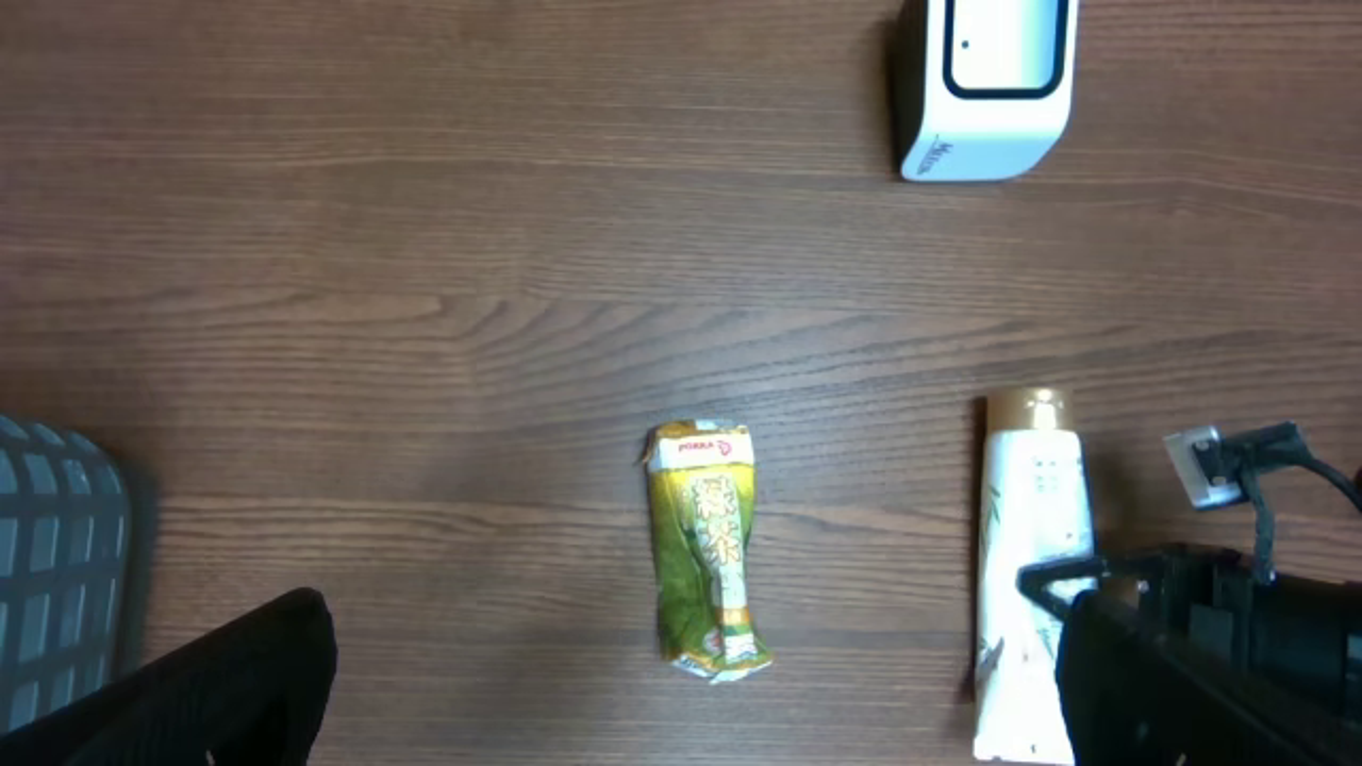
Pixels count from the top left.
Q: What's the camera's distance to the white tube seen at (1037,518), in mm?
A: 385 millimetres from the camera.
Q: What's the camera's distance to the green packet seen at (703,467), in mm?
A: 371 millimetres from the camera.
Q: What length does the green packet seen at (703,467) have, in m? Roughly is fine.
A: My estimate is 0.14 metres.
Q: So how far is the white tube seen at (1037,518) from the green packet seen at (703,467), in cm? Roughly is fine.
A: About 19 centimetres, straight-line.
